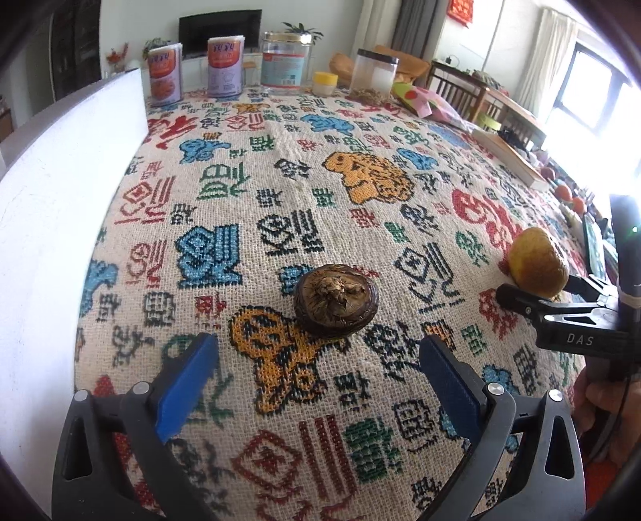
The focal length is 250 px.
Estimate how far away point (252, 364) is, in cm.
11.2
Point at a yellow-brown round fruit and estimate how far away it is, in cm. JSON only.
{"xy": [528, 254], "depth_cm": 15.3}
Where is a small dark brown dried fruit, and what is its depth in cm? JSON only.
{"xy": [335, 301], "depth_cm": 11.3}
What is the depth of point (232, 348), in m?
0.115
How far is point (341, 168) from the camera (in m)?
0.227
